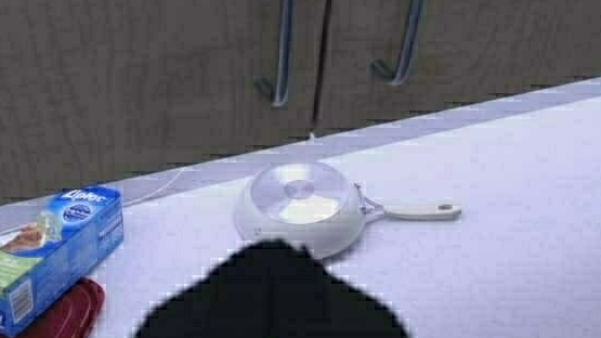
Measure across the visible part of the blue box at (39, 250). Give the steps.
Real size ≈ 7.6 cm
Opposite edges: (23, 228), (68, 290)
Size in pixels = √((68 - 23)² + (290 - 228)²) = 77 px
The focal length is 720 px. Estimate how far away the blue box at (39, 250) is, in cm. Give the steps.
Depth = focal length × real size / size in pixels = 720 × 7.6 / 77 = 71.1 cm
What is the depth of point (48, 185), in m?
0.407
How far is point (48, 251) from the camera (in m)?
0.690
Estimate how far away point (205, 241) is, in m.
0.814
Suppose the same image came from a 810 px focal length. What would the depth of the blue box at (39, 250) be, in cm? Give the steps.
Depth = focal length × real size / size in pixels = 810 × 7.6 / 77 = 79.9 cm
